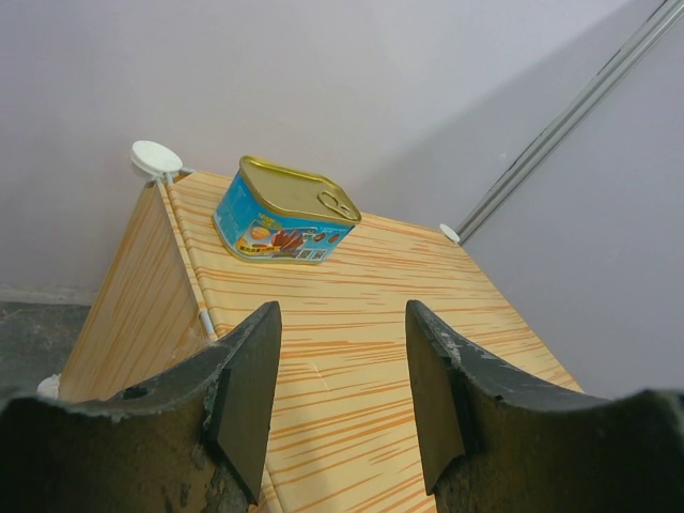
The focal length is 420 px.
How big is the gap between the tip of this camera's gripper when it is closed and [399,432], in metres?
0.14

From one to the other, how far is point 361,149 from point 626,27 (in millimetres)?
527

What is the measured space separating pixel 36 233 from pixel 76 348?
14.8cm

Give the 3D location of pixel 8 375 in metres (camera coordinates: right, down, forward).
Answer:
(-0.354, 0.125, 0.428)

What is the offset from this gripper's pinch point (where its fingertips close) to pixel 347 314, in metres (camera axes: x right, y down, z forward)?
(0.002, 0.024, 0.159)

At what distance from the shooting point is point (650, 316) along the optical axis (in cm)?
68.5

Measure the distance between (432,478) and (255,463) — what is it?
0.04 metres

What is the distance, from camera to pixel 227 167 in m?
0.51

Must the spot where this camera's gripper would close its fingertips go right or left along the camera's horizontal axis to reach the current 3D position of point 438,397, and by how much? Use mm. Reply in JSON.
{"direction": "right", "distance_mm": 23}

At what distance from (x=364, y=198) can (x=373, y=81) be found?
198 millimetres

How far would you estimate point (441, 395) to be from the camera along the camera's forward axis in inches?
3.61

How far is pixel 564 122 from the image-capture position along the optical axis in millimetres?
792

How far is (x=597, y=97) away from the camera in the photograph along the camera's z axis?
76.8 centimetres

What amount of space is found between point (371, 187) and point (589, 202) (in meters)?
0.42

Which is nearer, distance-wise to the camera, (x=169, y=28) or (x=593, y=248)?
(x=169, y=28)

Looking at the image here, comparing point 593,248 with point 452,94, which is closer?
point 452,94

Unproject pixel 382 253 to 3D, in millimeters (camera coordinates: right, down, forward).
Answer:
(33, -2, 418)

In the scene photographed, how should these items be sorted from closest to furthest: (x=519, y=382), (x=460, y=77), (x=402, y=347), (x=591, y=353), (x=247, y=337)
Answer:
(x=519, y=382), (x=247, y=337), (x=402, y=347), (x=460, y=77), (x=591, y=353)

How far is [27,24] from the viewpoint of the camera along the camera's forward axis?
0.34 meters

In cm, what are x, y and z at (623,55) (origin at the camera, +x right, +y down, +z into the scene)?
(49.3, -36.0, 73.9)

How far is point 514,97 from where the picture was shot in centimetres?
68.5

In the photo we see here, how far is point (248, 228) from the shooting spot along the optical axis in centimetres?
26.6

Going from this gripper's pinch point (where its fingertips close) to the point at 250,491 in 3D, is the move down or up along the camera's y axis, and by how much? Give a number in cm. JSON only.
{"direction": "down", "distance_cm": 3.7}

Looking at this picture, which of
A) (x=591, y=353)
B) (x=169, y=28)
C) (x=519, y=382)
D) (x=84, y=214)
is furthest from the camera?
(x=591, y=353)

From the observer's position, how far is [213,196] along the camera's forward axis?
314 mm

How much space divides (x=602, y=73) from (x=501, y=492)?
900 millimetres

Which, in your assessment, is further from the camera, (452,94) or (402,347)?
(452,94)
